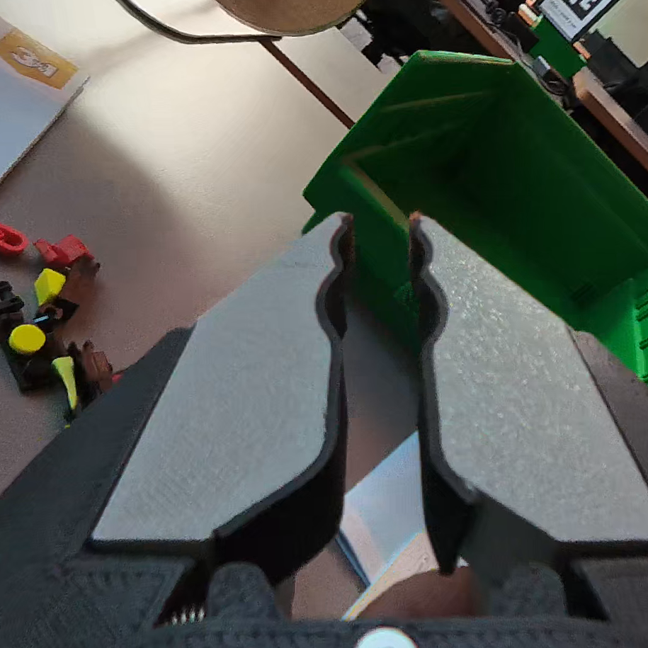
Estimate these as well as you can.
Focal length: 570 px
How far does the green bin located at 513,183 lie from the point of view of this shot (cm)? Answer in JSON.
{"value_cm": 47.1}
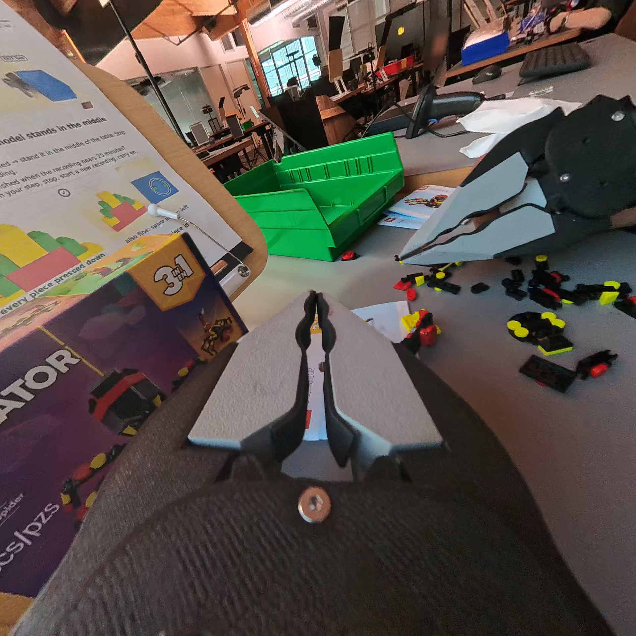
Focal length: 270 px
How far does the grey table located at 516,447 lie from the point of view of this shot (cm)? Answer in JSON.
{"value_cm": 14.6}
